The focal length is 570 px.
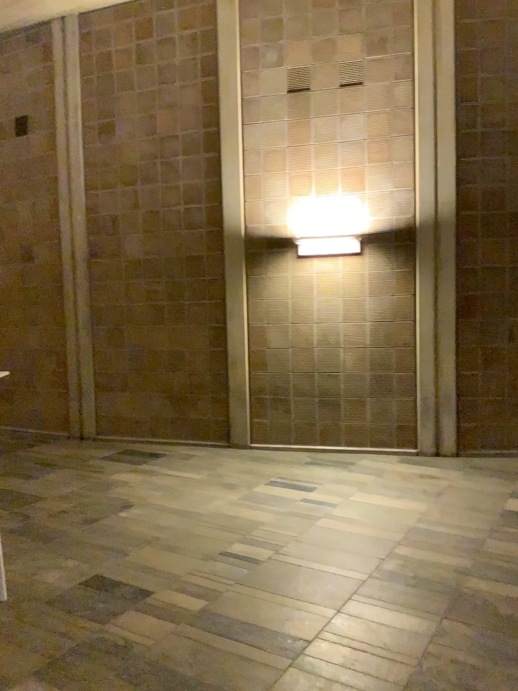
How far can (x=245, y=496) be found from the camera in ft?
14.6

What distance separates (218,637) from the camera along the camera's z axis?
2555mm

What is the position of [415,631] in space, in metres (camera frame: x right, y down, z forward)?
(0.70, 1.31, 2.56)

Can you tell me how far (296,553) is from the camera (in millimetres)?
3408

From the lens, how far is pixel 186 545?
3.55m

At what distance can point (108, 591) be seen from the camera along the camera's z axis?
9.83 feet

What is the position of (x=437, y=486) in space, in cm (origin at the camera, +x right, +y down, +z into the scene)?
(141, 116, 451)

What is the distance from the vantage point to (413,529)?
3.72 m

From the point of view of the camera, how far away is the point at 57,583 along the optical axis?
309cm

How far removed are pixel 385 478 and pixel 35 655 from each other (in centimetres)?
307

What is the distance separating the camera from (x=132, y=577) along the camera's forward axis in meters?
3.14

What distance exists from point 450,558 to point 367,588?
0.63m

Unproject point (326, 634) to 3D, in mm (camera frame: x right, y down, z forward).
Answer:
(305, 1317, 2549)

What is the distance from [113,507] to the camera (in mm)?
4215
